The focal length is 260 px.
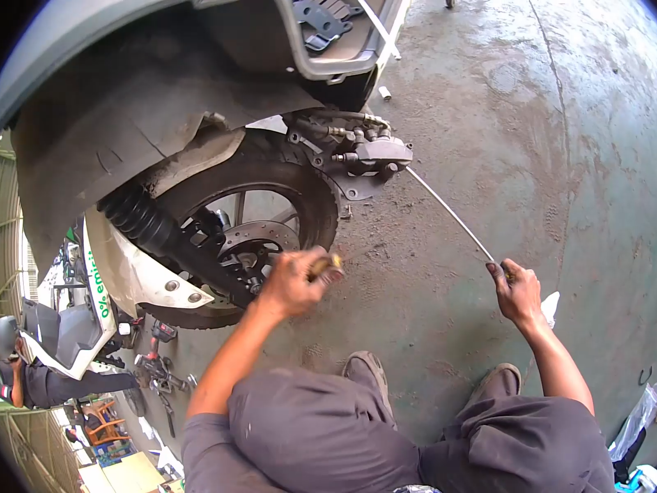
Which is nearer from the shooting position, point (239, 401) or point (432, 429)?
point (239, 401)

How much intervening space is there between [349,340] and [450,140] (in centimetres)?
53.1

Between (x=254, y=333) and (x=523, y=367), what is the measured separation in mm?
556

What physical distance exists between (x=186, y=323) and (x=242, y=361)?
0.724ft

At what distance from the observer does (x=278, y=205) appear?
729 millimetres

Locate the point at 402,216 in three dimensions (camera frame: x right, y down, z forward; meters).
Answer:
(0.165, -0.067, 0.547)

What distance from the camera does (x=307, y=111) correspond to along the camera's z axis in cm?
29.6

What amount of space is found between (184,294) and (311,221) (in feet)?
0.904

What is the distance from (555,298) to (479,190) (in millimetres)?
293

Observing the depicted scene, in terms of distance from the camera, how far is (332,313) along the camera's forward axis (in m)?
0.610

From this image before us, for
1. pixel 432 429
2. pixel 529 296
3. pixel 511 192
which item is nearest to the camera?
pixel 529 296

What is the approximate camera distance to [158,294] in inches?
10.68

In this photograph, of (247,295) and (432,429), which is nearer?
(247,295)

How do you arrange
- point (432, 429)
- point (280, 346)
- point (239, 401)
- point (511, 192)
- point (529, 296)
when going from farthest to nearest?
1. point (280, 346)
2. point (432, 429)
3. point (511, 192)
4. point (529, 296)
5. point (239, 401)

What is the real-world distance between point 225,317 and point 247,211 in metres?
0.381

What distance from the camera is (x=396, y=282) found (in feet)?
1.795

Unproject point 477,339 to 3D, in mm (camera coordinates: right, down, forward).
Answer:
(319, 200, 451)

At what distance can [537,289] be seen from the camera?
1.047 feet

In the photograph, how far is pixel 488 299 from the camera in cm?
44.8

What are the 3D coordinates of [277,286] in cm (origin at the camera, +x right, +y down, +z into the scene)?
(-7.2, 5.6, 35.5)

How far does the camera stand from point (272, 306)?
35.2 cm

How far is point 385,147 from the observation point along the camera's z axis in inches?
13.18
